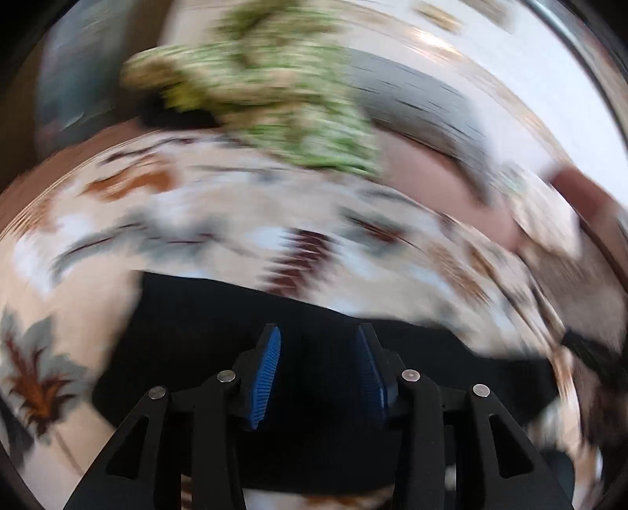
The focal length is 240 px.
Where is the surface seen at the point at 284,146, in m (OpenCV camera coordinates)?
(-0.069, -0.259, 0.461)

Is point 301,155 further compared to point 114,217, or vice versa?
point 301,155

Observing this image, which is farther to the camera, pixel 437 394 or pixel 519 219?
pixel 519 219

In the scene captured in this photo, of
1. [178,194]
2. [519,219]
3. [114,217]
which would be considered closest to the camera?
[114,217]

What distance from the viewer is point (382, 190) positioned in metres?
0.54

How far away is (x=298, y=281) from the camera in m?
0.24

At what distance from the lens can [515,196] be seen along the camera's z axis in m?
0.62

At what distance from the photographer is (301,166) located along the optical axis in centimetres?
44.9

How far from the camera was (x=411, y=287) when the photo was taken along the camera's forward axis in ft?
0.99

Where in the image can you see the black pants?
(220, 314)

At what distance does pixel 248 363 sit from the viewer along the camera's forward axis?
0.279 feet

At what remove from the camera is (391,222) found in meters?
0.43

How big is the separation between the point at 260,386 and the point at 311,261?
200 millimetres

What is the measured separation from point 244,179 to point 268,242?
87 mm

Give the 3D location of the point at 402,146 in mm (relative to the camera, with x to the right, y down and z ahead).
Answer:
(235, -339, 579)

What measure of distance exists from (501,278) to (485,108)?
0.67 m

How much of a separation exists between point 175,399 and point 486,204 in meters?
0.83

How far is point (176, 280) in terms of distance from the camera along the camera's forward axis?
0.17 meters
